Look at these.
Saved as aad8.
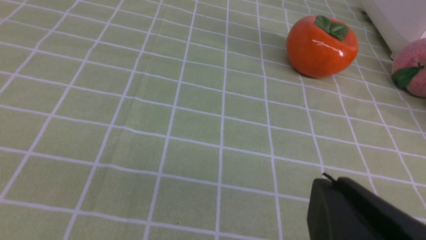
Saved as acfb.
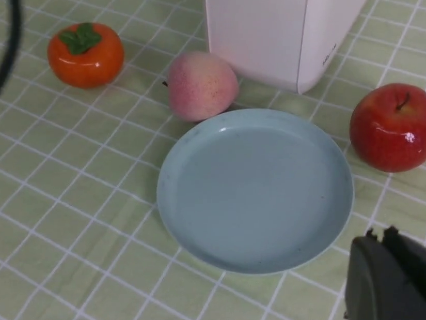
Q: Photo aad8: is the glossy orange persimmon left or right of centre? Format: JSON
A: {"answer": "right"}
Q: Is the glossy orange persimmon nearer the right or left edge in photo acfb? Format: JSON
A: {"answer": "left"}
